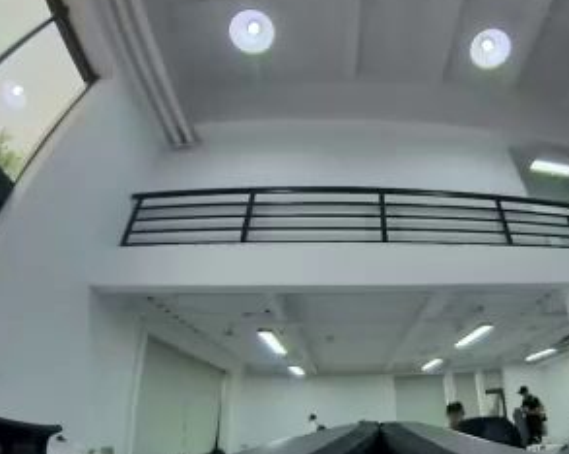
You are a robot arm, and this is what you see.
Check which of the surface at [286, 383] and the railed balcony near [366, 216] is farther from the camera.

the surface at [286, 383]

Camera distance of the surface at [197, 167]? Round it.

approximately 4.1 metres

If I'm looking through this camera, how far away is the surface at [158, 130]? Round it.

approximately 4.2 metres

